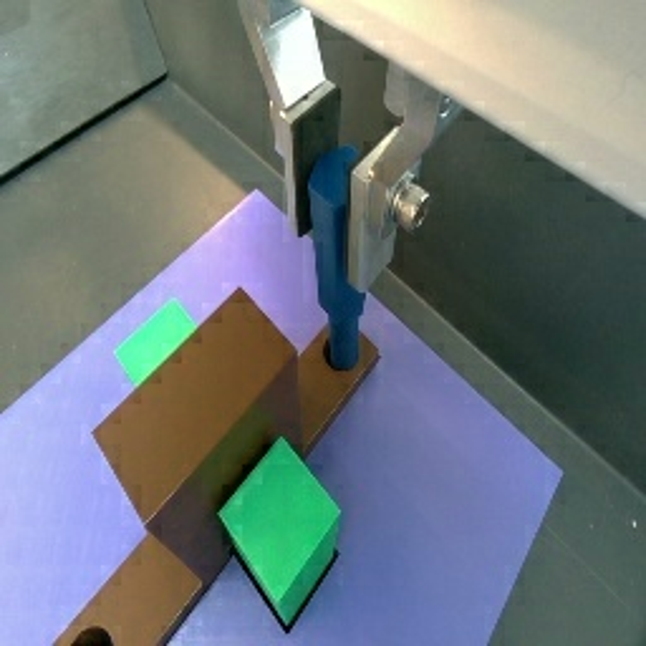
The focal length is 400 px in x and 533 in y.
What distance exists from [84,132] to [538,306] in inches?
16.81

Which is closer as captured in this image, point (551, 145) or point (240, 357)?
point (551, 145)

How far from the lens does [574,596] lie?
21.9cm

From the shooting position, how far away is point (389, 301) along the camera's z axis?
307 millimetres

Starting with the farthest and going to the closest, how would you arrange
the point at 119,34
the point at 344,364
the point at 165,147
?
1. the point at 119,34
2. the point at 165,147
3. the point at 344,364

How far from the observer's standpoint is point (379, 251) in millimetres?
136

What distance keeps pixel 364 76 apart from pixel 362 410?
0.176m

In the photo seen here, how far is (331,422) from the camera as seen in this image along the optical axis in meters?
0.204

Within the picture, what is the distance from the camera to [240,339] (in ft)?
0.440

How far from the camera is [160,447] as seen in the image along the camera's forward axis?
11.7cm

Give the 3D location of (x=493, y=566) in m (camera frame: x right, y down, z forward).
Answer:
(0.080, 0.082, 0.175)

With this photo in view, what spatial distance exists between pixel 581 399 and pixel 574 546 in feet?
0.222

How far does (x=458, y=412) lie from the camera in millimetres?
208

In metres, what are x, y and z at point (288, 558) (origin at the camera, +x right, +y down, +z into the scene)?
(-0.009, 0.056, 0.124)

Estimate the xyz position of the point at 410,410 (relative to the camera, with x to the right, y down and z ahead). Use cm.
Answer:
(5.0, 3.5, 20.9)

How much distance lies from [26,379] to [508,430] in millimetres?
312

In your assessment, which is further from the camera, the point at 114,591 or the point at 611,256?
the point at 611,256

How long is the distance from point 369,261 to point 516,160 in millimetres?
150

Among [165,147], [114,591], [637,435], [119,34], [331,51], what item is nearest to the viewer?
[114,591]

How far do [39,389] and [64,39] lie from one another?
31.0 cm

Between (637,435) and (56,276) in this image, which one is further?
(56,276)

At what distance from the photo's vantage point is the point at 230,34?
34.3 cm

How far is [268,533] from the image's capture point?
0.128m
